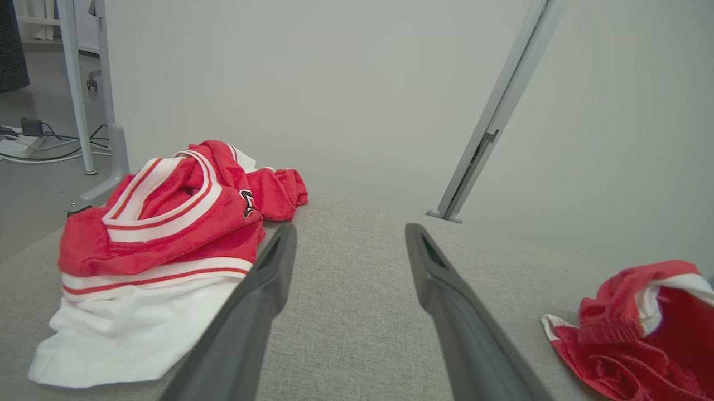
From where the picture was taken, the spot at (310,321) is about 0.22 m away.
The spot at (427,362) lies at roughly 0.21 m from the camera.
The range from the camera to the spot at (255,153) is 0.76 m.
